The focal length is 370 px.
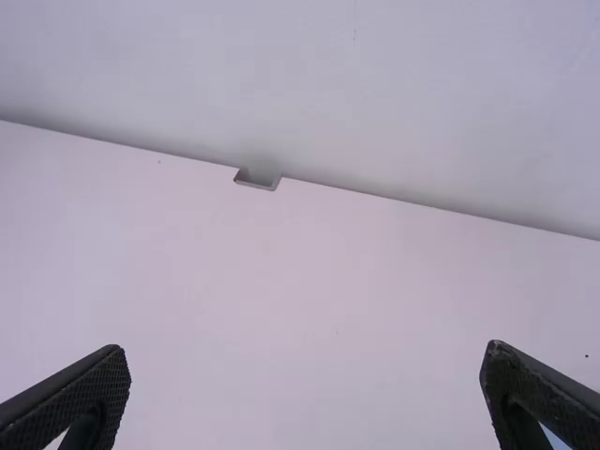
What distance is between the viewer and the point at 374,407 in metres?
0.34

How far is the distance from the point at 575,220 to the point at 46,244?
0.67m

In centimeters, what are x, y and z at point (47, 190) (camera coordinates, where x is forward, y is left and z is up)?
(51.7, 36.0, 5.5)

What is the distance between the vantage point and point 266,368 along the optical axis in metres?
0.36

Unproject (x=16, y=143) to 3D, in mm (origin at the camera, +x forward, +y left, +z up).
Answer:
(583, 456, 137)

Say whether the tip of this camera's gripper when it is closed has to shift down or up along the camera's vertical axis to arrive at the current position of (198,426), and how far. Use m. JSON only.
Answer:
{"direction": "down", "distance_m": 0.142}

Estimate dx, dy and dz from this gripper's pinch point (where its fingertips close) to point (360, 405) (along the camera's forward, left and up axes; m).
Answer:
(0.245, -0.054, -0.128)

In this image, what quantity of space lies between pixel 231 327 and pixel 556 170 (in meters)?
0.41

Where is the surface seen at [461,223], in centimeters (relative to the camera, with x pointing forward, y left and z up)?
(47.7, -20.9, 0.8)

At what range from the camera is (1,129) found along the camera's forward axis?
606mm

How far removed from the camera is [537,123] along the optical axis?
0.39 metres

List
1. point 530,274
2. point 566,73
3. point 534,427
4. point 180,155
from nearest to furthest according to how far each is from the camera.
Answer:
point 534,427
point 566,73
point 530,274
point 180,155

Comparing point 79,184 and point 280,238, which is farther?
point 79,184

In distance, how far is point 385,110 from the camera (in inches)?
16.87

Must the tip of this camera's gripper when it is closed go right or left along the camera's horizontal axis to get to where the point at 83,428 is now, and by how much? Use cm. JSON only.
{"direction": "left", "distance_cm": 5.0}

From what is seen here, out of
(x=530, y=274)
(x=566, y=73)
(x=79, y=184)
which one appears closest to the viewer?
(x=566, y=73)

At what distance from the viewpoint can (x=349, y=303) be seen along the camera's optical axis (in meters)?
0.41

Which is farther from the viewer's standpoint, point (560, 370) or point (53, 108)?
point (53, 108)

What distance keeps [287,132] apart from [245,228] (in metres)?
0.14

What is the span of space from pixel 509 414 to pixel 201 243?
0.41m

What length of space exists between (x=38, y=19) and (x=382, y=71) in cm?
45.3

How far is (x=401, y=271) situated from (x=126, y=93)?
0.46 m

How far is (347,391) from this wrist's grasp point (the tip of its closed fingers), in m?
0.28

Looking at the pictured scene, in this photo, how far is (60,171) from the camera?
0.54 m

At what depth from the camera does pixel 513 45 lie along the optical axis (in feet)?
1.11

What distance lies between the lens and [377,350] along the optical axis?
1.220ft
